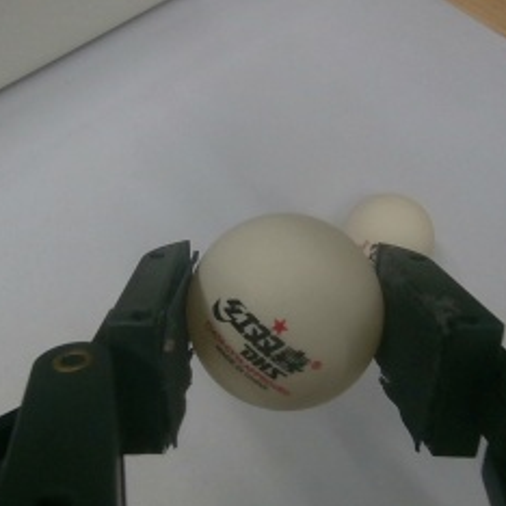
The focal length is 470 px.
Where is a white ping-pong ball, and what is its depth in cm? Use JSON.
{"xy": [390, 219], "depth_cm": 19.6}
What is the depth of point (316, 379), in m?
0.07
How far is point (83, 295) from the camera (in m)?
0.22
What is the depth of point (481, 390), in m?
0.07
